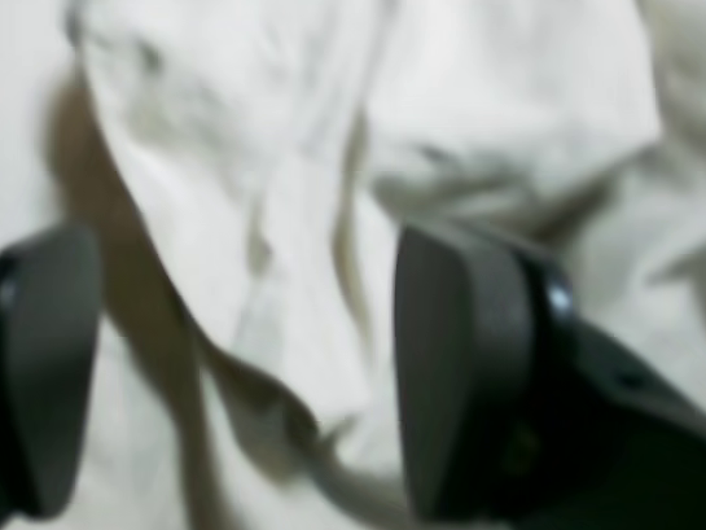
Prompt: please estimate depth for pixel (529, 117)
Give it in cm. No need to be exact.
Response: 23 centimeters

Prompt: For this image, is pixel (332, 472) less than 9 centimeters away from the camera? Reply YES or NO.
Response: NO

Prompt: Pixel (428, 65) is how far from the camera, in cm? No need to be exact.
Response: 24 centimeters

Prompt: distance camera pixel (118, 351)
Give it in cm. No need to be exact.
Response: 20 centimeters

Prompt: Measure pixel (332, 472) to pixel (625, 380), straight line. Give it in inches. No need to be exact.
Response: 5 inches

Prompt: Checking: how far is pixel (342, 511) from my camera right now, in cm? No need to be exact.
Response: 19 centimeters

